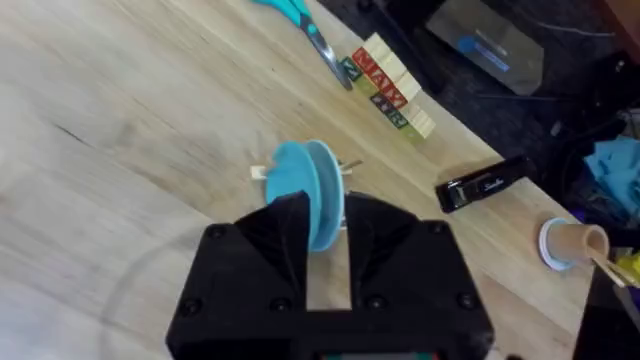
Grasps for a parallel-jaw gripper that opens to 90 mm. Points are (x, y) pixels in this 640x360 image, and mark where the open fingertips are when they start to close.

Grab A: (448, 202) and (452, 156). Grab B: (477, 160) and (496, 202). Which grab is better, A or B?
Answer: B

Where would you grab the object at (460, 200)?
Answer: [[486, 160], [500, 197]]

